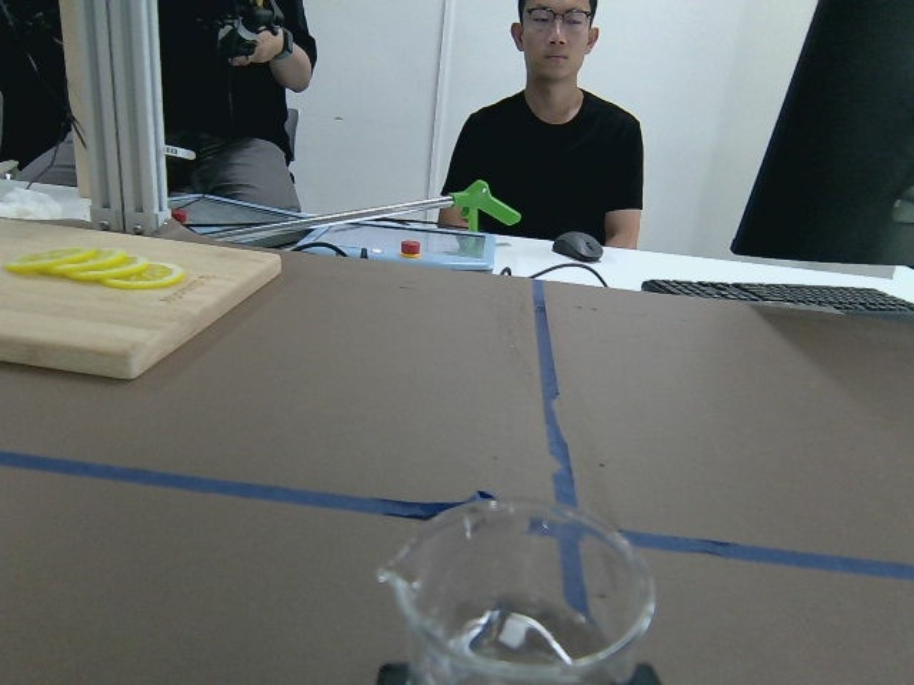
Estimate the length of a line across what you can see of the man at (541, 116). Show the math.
Physical size ≈ 39.3 cm
Opposite edges: (479, 110), (639, 127)
Size in pixels = √((639 - 479)² + (127 - 110)²) = 161 px
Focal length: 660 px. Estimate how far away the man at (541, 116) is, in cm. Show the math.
Distance = focal length × physical size / size in pixels = 660 × 39.3 / 161 = 161.1 cm
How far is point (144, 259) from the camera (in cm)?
50.2
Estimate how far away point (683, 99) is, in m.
2.392
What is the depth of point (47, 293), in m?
0.437
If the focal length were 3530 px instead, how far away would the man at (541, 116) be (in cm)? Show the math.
Distance = focal length × physical size / size in pixels = 3530 × 39.3 / 161 = 861.7 cm
